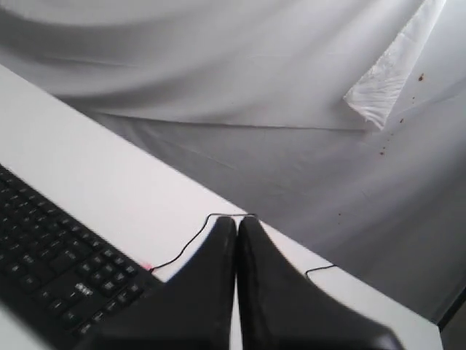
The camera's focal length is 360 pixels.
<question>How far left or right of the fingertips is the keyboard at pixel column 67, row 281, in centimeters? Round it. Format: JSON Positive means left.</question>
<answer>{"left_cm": 19}</answer>
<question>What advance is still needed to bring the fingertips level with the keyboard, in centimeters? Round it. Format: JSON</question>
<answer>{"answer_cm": 25}</answer>
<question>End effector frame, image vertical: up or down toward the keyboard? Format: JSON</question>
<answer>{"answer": "down"}</answer>
